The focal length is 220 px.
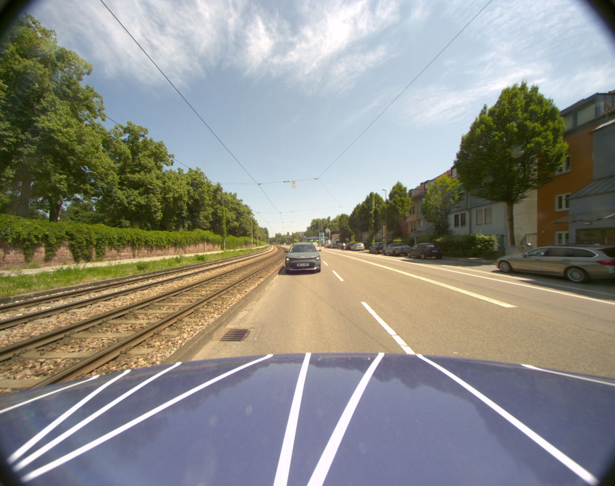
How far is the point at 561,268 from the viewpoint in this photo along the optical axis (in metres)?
8.85

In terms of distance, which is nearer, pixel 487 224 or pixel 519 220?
pixel 519 220

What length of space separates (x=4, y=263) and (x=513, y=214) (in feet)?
105

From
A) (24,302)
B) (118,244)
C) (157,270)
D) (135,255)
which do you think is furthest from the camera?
(135,255)

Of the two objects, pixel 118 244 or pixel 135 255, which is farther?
pixel 135 255

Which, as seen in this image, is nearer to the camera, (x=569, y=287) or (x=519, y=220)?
(x=569, y=287)

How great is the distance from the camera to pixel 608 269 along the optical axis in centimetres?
776

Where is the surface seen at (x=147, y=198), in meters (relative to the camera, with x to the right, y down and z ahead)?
(-18.41, -5.33, 24.71)

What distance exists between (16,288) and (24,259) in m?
8.43

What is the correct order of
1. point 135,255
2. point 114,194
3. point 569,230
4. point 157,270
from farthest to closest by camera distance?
1. point 114,194
2. point 135,255
3. point 569,230
4. point 157,270

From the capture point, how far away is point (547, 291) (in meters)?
7.62

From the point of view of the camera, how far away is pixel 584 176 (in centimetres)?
1443

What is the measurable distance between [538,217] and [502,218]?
2.60 metres

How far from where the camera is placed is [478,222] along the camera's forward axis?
22688 millimetres

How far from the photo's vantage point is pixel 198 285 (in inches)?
319

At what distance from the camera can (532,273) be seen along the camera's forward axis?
10053mm

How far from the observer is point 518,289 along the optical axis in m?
7.71

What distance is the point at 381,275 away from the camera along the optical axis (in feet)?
34.4

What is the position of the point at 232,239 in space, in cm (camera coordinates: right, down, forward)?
(-1691, -126, 4815)

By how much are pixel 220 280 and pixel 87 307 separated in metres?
4.76

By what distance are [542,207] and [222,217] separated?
49.8 metres

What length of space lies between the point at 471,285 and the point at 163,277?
13.5 m

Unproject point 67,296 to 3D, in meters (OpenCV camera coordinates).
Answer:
(-7.85, 1.66, 7.02)
